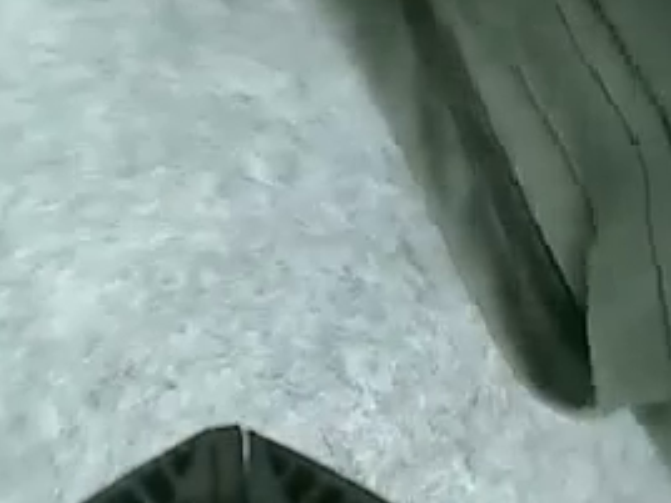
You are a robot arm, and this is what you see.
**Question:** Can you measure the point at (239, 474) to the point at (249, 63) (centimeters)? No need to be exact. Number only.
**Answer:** 11

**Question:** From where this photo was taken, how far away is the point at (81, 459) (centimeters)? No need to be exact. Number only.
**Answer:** 24

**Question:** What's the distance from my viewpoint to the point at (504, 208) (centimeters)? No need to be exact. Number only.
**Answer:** 21

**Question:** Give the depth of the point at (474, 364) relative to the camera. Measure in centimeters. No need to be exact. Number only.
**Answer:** 22

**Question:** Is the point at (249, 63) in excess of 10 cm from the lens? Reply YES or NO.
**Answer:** YES

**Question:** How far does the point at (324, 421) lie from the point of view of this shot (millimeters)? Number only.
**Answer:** 230

